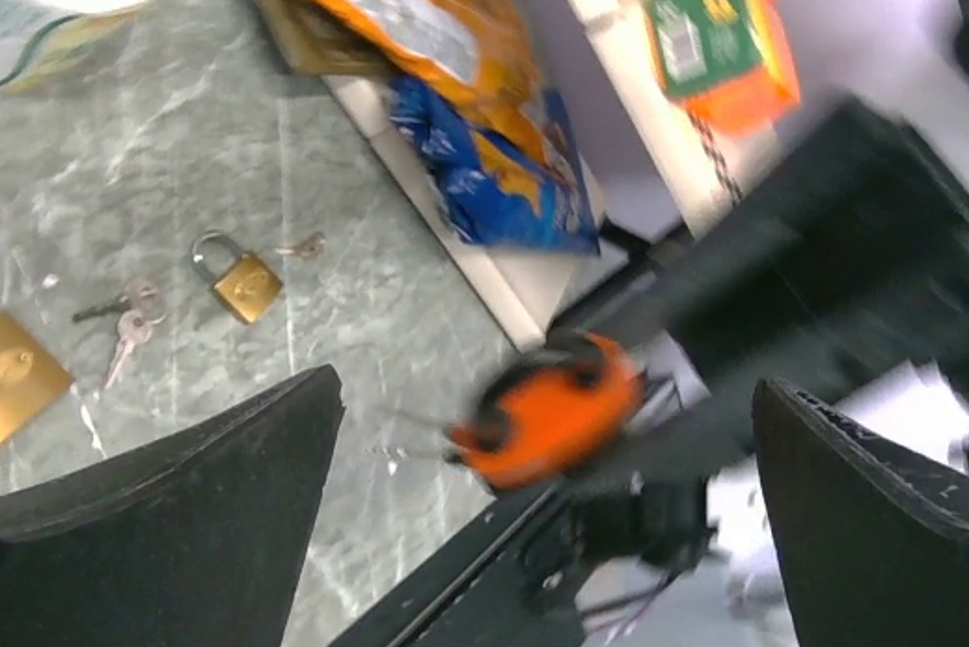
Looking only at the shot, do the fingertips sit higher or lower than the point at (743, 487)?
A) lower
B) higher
B
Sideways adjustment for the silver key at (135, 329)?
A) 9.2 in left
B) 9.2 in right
A
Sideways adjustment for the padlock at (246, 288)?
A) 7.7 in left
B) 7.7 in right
A
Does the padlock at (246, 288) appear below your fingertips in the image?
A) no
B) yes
A
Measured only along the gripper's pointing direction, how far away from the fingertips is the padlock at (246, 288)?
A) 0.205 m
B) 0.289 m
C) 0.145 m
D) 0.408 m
A
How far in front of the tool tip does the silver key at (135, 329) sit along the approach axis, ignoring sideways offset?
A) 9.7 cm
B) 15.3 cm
B
